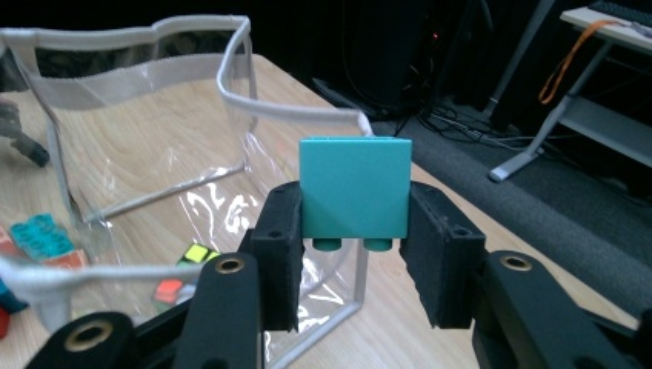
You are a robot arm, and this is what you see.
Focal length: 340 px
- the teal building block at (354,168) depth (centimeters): 9.3
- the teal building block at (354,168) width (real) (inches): 1.2
